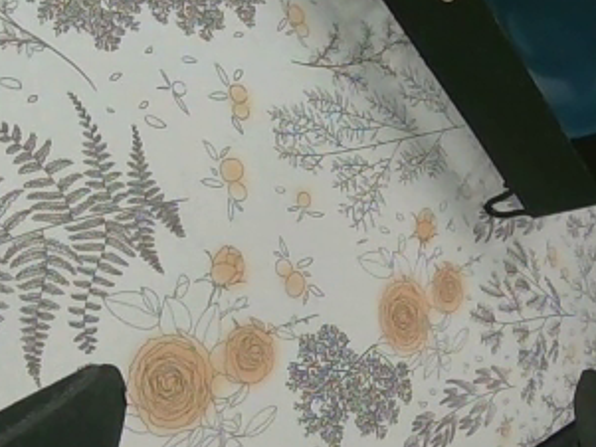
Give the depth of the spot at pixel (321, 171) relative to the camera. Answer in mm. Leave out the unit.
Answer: 389
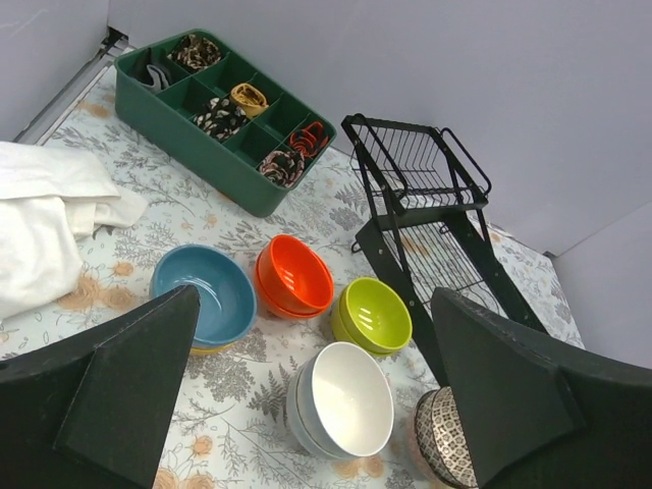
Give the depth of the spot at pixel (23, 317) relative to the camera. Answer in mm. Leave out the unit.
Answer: 395
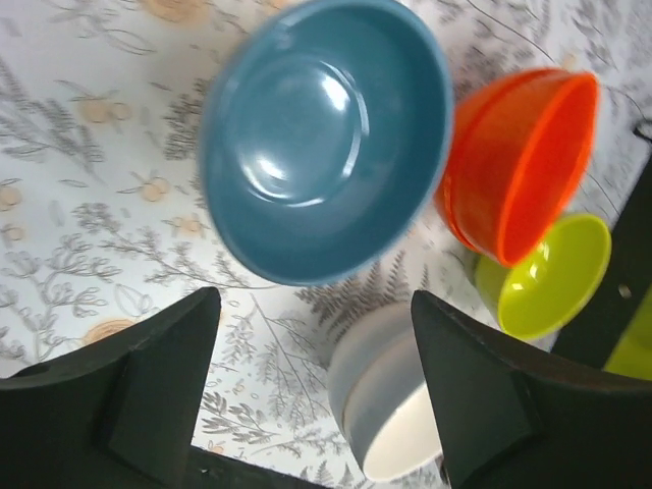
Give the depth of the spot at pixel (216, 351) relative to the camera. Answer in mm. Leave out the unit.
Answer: 281
